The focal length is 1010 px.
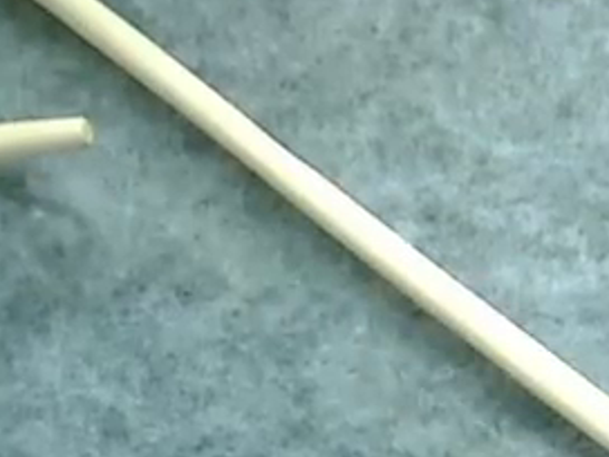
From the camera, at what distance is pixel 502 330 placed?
0.444 feet

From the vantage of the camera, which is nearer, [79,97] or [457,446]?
[457,446]

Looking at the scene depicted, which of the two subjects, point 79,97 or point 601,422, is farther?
point 79,97

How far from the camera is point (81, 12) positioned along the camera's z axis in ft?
0.52

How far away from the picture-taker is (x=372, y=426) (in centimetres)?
13.9

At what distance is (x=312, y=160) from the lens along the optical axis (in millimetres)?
151

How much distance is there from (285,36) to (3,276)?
2.14 inches

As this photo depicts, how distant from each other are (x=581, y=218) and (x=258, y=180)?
47mm

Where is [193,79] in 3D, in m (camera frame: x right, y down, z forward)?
(-0.016, -0.021, 0.153)

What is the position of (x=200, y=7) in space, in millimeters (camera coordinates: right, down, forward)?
(-15, -33, 160)

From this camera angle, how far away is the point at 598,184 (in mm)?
143

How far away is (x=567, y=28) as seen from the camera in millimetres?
150

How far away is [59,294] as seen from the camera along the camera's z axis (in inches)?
5.98

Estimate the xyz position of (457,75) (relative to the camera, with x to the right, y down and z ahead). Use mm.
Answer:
(23, -23, 150)

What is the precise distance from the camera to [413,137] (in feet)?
0.49

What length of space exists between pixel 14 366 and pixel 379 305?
53 mm

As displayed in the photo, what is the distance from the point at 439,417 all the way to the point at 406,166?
1.46 inches

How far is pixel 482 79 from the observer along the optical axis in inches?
5.89

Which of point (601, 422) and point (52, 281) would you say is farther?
point (52, 281)

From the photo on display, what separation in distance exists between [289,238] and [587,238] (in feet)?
0.14
